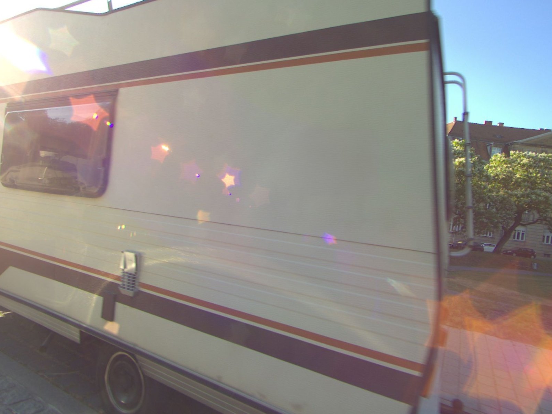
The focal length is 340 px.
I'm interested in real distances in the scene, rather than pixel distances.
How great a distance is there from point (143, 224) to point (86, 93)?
37.4 inches

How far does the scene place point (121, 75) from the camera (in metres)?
2.06

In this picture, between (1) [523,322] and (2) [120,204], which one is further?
(1) [523,322]

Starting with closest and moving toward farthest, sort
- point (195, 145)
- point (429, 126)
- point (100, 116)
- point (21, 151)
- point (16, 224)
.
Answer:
point (429, 126) < point (195, 145) < point (100, 116) < point (16, 224) < point (21, 151)

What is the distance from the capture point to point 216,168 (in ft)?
5.66

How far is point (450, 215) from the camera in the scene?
3.88ft

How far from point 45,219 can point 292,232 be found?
1.89 metres

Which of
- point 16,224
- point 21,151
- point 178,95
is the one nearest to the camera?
point 178,95

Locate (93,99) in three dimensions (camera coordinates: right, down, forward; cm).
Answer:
(-113, -64, 208)

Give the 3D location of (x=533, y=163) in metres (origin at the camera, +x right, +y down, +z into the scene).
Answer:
(24.46, -3.94, 33.53)

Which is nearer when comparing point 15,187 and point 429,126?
point 429,126

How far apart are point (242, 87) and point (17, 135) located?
90.9 inches

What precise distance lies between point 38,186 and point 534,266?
41340 mm

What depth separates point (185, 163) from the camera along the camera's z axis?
180 centimetres

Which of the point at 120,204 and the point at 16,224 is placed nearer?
the point at 120,204

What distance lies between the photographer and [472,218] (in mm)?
2771

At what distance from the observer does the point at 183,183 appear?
178cm

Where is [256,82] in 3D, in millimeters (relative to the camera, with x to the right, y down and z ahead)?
(-84, -500, 1435)

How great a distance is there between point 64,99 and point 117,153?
622 millimetres

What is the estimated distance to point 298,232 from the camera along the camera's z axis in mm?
1494

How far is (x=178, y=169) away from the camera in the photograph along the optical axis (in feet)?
6.01

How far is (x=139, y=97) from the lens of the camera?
197cm

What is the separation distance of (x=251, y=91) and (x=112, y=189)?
1.13 m
